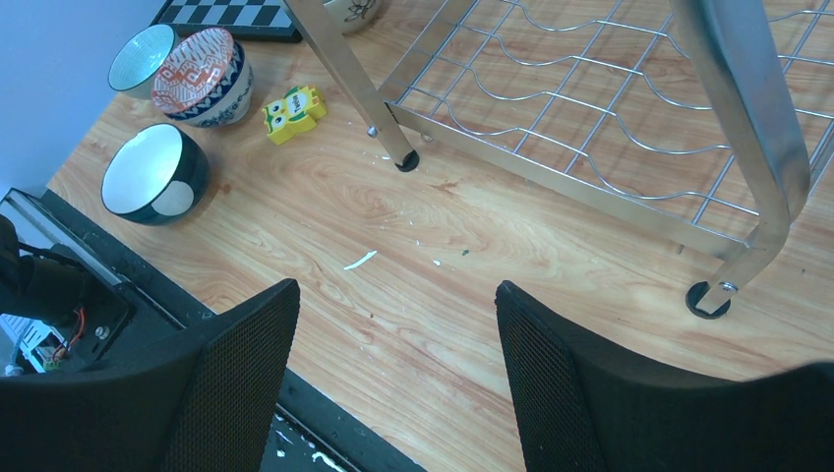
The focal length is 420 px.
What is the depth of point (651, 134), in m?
0.33
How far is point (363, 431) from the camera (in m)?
0.32
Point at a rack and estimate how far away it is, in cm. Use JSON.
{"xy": [580, 92], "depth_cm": 36.6}
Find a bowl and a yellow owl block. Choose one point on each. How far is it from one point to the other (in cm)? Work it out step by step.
Bowl: at (154, 182), depth ≈ 44.6 cm
Yellow owl block: at (293, 113), depth ≈ 46.2 cm
Offset in the image plane ≈ 16.3 cm
Depth offset = 46.2 - 44.6 = 1.6 cm
Straight-line distance = √(offset in the image plane² + depth offset²) = √(16.3² + 1.6²) = 16.4 cm
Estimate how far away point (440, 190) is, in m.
0.38
